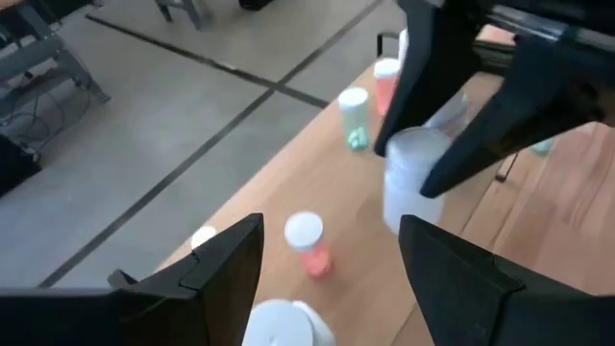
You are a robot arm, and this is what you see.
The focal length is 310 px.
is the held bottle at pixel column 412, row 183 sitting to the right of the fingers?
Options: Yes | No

Yes

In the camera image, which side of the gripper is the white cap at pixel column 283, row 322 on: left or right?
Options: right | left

left

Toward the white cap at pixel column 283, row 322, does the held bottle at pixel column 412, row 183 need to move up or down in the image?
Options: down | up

down

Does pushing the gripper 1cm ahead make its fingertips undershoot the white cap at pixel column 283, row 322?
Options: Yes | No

Yes

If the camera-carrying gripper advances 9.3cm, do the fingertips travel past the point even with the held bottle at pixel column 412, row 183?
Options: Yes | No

Yes

